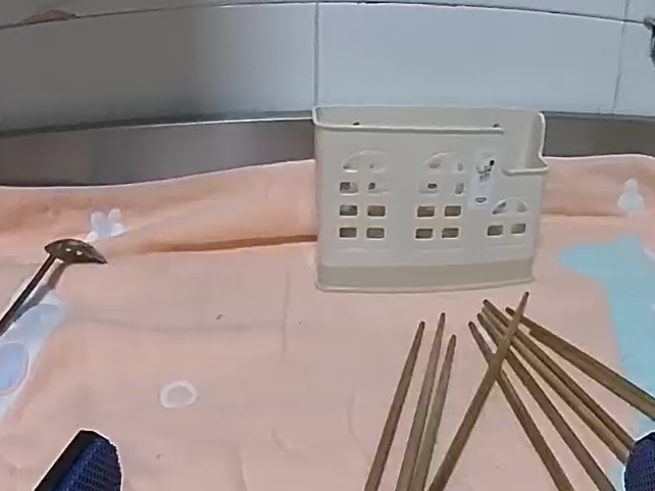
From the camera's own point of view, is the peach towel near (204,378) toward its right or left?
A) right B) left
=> B) left
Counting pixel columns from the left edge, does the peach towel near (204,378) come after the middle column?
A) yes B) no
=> B) no
